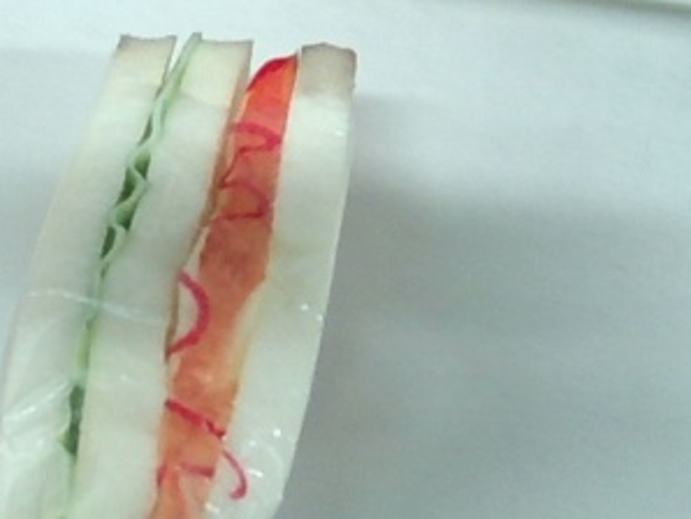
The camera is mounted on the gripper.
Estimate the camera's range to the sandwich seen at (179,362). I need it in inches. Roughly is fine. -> The depth is 5 inches.
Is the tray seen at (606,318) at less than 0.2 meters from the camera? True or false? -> false
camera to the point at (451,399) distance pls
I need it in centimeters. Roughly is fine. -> Maybe 25 centimeters.
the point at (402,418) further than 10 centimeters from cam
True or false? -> true
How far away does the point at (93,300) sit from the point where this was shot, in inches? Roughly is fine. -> About 5 inches.
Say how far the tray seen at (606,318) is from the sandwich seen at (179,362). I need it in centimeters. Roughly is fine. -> Close to 15 centimeters.
